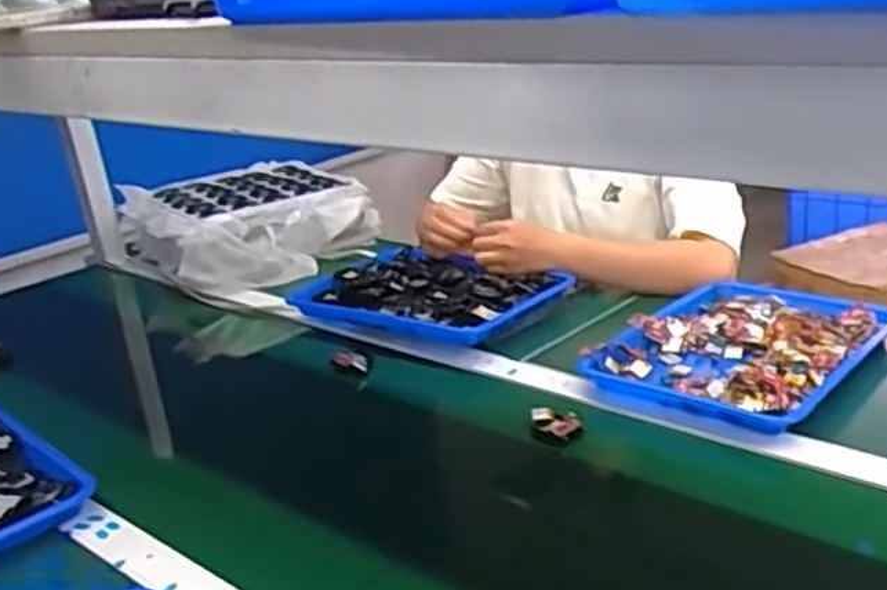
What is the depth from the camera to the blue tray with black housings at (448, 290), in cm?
121.8
